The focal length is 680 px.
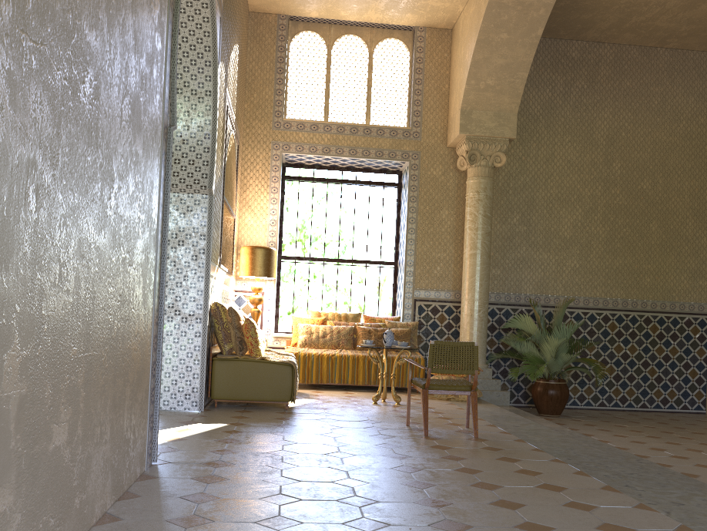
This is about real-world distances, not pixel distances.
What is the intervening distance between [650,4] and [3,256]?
14.3 m

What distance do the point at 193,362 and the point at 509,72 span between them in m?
8.60

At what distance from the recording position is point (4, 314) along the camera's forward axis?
287 centimetres

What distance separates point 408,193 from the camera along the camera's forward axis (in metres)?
15.2

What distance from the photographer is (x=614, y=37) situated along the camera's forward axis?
15623 millimetres

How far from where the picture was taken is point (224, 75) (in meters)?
10.9

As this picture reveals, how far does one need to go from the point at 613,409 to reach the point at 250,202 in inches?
369

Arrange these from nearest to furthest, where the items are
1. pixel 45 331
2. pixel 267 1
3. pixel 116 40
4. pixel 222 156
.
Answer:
pixel 45 331
pixel 116 40
pixel 222 156
pixel 267 1

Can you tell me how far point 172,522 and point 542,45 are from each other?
1423 centimetres

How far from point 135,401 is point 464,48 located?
440 inches

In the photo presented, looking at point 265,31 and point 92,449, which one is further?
point 265,31

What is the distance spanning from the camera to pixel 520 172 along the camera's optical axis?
611 inches

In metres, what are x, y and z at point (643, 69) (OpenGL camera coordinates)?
(6.63, 4.45, -15.96)

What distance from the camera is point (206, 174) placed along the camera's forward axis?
9762 mm

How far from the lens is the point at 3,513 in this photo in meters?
2.89

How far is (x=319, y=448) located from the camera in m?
7.25

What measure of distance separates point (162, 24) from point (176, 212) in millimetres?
4131

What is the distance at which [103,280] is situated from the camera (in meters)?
4.37

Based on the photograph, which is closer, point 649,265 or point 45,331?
point 45,331

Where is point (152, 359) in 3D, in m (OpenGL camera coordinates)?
(-1.78, -0.84, -6.01)

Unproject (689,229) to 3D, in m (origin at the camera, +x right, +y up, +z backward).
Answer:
(7.73, 0.82, -15.80)

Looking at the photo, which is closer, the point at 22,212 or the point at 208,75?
the point at 22,212

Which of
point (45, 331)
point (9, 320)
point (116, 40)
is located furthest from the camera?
point (116, 40)
